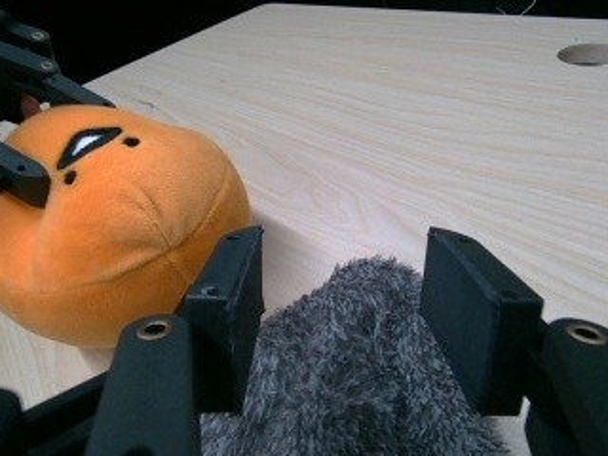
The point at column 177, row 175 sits 17 centimetres from the camera.
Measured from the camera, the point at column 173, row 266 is 17 centimetres away.
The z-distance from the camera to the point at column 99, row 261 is 16 centimetres.
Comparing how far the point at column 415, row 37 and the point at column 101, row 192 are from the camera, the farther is the point at column 415, row 37.
